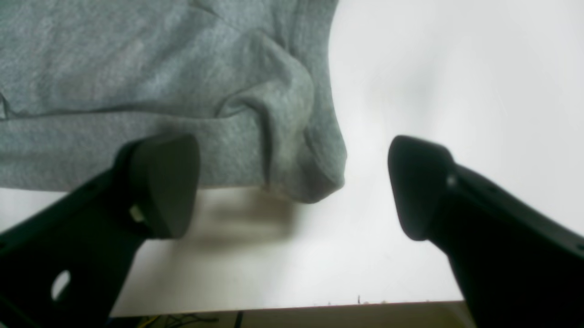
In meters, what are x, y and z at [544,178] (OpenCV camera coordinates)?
(0.228, 0.013, 0.223)

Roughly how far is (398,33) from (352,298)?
0.765 feet

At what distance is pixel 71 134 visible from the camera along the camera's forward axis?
17.0 centimetres

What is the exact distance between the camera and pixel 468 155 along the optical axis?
21.8 cm

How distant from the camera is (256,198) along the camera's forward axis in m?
0.21

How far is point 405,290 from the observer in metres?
0.23

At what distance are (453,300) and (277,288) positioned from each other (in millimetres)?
164

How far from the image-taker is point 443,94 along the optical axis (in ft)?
0.70

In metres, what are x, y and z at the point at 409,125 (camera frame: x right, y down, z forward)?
(0.100, -0.033, 0.214)

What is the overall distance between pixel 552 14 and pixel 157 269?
40.6 cm

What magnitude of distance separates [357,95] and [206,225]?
170mm

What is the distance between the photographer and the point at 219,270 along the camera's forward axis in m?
0.22

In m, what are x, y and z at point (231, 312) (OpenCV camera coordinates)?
(-0.055, 0.133, 0.224)

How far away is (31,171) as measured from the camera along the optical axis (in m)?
0.17

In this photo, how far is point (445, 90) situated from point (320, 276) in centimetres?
19.4

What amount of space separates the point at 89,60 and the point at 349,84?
0.19 meters

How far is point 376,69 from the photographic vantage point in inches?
8.19

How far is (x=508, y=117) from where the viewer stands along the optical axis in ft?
0.71
